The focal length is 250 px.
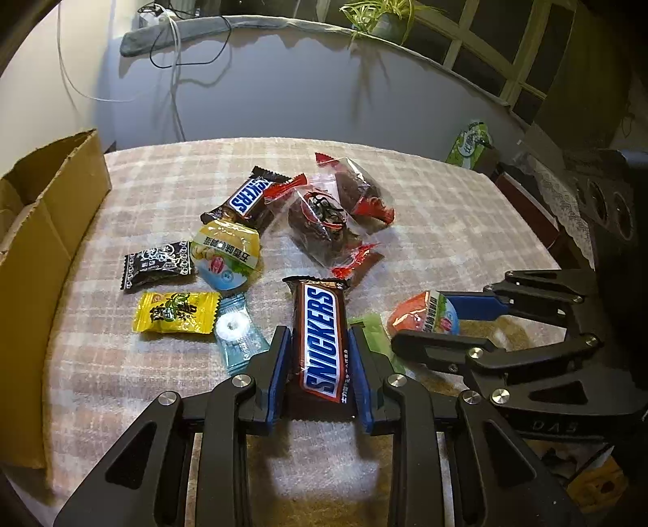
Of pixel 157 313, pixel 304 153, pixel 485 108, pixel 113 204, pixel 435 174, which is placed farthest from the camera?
pixel 485 108

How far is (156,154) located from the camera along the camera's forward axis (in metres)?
0.21

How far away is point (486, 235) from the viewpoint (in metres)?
0.24

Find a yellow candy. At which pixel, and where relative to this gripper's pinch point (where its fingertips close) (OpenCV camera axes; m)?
[174, 312], offset (-0.075, -0.012, -0.017)

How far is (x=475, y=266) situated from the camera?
7.93 inches

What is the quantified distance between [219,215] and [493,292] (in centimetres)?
18.2

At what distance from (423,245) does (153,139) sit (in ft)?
2.38

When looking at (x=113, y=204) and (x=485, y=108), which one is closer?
(x=113, y=204)

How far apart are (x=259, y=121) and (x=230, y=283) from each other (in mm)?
617

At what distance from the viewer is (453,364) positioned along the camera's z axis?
3.75 inches

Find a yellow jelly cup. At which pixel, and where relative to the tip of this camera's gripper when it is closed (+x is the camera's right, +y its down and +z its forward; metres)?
[225, 256], offset (-0.052, -0.042, 0.001)

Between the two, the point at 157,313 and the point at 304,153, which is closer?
the point at 157,313

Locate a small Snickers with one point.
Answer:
(247, 199)

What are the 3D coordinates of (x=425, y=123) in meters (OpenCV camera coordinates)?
(0.356, -0.489, 0.677)

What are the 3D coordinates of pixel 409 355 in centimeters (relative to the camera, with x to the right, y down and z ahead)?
(4.8, 4.6, 12.2)

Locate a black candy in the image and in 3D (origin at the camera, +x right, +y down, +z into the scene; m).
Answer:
(156, 264), at (-0.097, -0.003, 0.126)

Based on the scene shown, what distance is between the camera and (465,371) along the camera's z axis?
0.09m

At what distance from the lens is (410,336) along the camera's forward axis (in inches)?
4.62

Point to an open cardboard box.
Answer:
[45, 243]

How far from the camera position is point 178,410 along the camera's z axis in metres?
0.06

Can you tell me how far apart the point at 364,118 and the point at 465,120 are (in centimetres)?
40.9

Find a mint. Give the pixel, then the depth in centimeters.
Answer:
(235, 328), 12.0 centimeters

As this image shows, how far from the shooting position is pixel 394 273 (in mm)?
175
